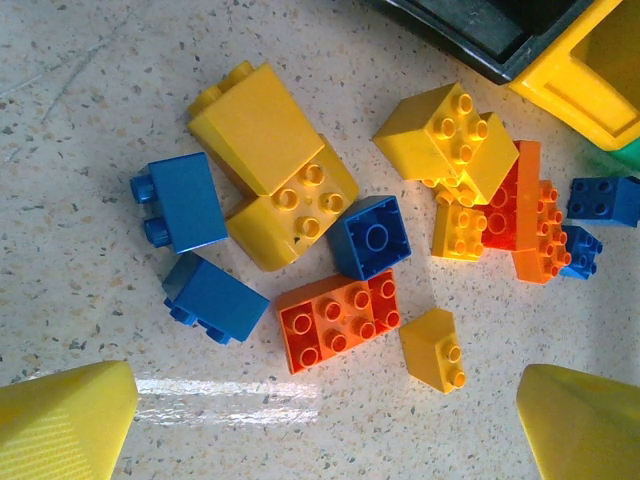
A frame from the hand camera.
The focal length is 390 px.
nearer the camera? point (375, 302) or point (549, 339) point (375, 302)
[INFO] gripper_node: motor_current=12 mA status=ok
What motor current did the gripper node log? The gripper node logged a motor current of 12 mA.
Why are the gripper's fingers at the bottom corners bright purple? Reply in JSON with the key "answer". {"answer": "They aren't purple; the gripper's fingers at the bottom corners are yellow."}
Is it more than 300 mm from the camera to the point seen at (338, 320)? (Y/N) N
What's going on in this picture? A gripper with two yellow fingers is held over a speckled surface strewn with colourful toy building bricks, near some plastic containers.
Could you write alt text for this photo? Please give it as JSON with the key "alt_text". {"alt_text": "Yellow, blue and orange-red toy building bricks scattered on a speckled pale surface, with black and yellow containers at the top right and two yellow gripper fingers at the bottom corners."}
